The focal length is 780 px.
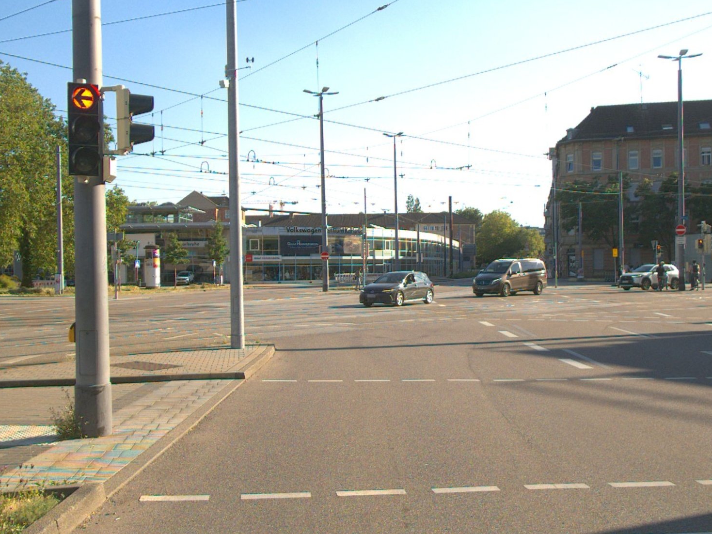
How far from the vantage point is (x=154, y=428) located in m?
7.73

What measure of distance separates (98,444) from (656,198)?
80396mm

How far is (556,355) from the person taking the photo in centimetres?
1525

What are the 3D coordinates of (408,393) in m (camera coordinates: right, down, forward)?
(0.70, 1.59, 10.32)

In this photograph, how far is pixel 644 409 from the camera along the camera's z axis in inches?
362

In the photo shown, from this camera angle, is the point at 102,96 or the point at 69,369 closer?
the point at 102,96

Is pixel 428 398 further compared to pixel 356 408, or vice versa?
pixel 428 398

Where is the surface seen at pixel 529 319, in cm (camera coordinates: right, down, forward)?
(538, 155, 2425)

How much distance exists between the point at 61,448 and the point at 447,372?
6.89 meters

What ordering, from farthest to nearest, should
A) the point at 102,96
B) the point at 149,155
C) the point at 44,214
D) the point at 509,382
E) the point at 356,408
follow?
the point at 44,214 → the point at 149,155 → the point at 509,382 → the point at 356,408 → the point at 102,96

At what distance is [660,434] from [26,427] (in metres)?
6.37

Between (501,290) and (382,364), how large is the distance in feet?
96.3

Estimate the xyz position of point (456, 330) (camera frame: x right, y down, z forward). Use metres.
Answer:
(2.62, 1.57, 20.46)

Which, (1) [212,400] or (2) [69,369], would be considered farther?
(2) [69,369]

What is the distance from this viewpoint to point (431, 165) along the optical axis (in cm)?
3133

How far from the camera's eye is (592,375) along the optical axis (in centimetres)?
1228

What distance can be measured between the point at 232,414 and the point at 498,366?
619 centimetres

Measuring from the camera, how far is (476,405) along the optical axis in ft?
30.7

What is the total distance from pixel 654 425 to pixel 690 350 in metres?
8.84

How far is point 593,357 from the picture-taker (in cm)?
1478

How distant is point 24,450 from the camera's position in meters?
6.89

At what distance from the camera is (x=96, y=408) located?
7223 mm

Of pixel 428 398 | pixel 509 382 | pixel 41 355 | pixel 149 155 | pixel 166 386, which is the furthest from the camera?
pixel 149 155
